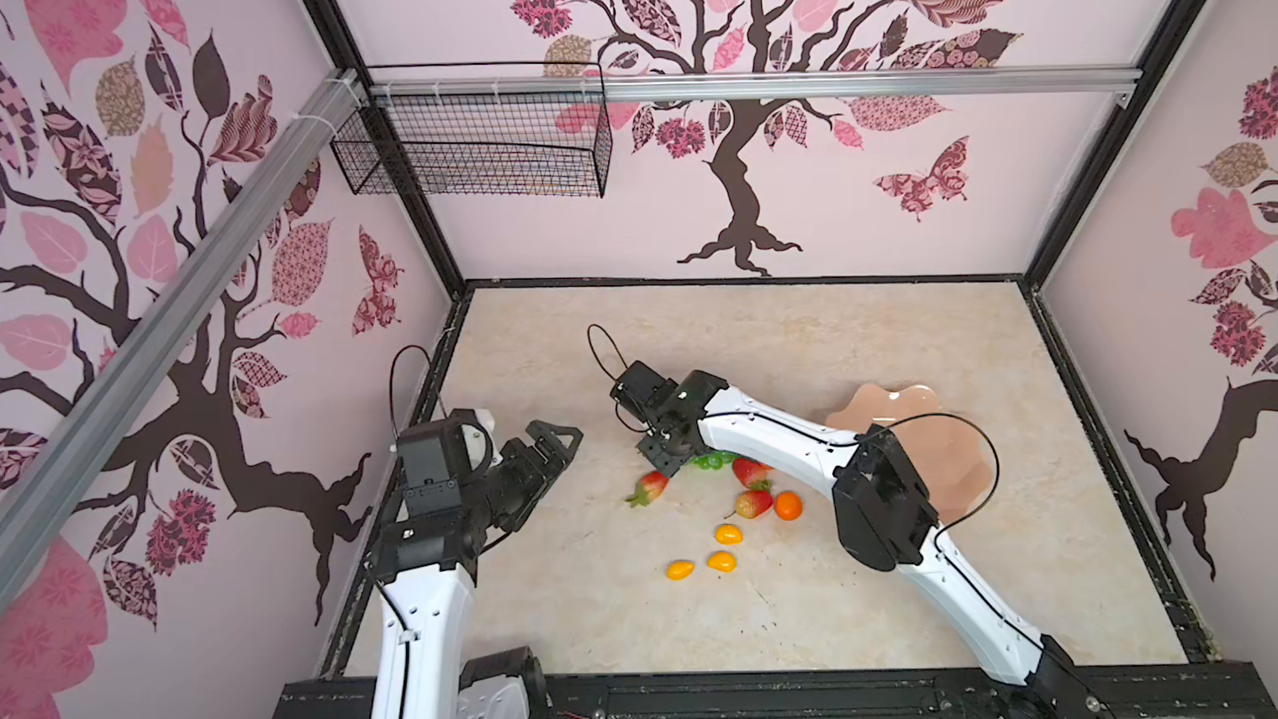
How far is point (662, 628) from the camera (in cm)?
82.5
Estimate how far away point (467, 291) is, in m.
1.241
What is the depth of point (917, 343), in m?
1.140
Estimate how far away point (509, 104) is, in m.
0.931
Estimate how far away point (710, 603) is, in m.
0.848
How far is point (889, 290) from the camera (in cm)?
122.5
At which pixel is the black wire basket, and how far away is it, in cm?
(446, 118), 94.3 cm
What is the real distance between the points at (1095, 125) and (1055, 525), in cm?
66.7
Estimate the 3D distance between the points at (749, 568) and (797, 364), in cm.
37.7
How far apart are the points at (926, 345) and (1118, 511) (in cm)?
39.4
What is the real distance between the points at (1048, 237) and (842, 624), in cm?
83.2
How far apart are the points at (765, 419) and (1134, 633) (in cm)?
61.8
